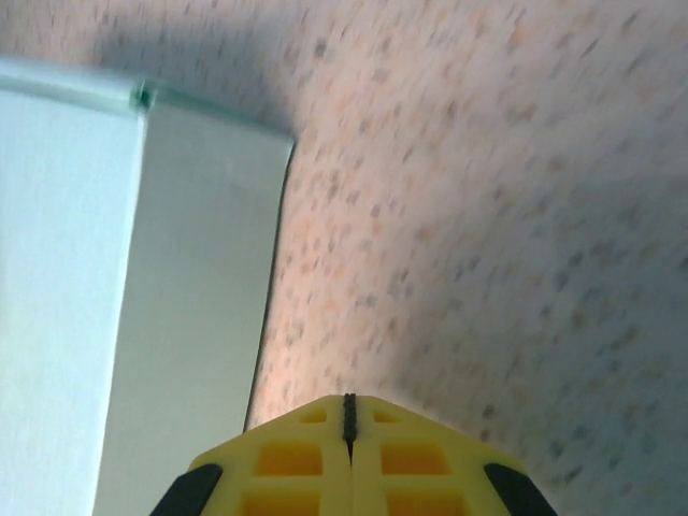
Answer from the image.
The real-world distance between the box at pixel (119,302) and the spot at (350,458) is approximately 0.062 m.
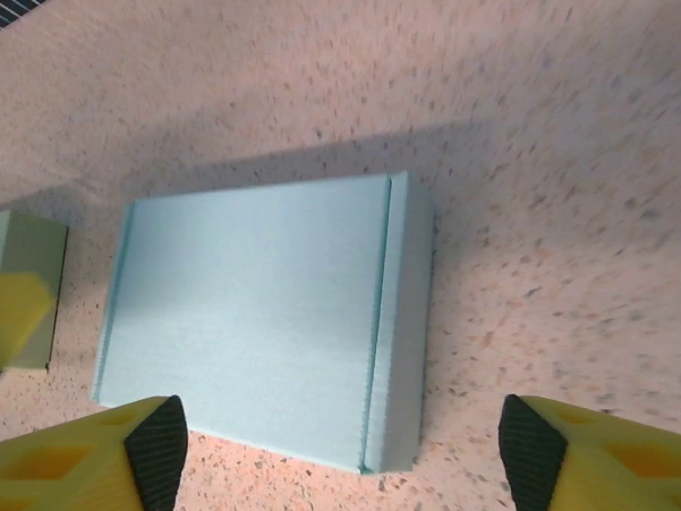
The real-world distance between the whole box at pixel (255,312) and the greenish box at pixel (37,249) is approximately 0.222 m.
